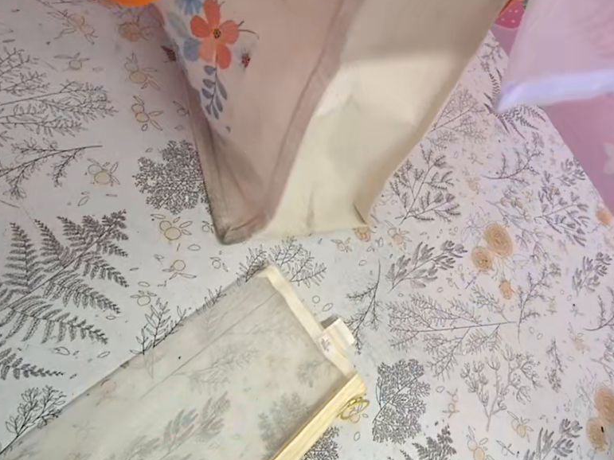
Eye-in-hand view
Looking at this photo, would you say the spot at (413, 406) is nearer to the camera than the spot at (527, 210)? (yes/no) yes
depth from camera for the spot at (553, 295)
Give it in cm. 55.2 centimetres, roughly.
What's the 3D distance the spot at (413, 406) to the spot at (213, 368) in cm? My estimate is 16.1 centimetres.
Which one is closer up, the spot at (443, 204) or the spot at (213, 368)? That would be the spot at (213, 368).
